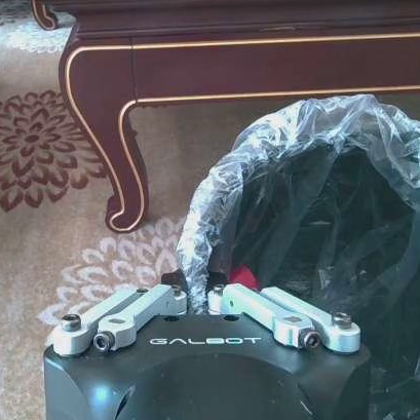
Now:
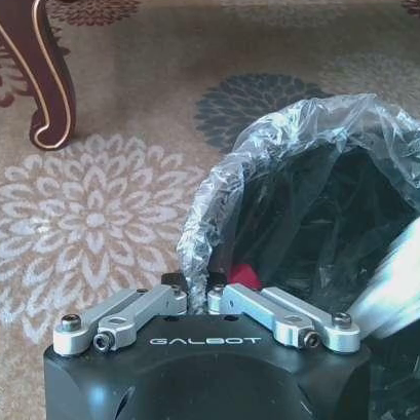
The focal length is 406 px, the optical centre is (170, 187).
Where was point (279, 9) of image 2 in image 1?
hidden
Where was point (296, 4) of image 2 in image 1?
hidden
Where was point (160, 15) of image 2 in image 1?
hidden
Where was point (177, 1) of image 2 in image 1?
hidden
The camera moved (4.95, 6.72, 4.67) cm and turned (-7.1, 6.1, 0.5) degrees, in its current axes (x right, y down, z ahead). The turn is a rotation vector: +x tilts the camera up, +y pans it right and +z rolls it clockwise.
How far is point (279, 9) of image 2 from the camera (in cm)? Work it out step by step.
Match in image 1: hidden, so can't triangulate
Depth by eye ≈ 131.7 cm
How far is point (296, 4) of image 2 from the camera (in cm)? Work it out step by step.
Match in image 1: hidden, so can't triangulate
Depth by eye ≈ 134.6 cm
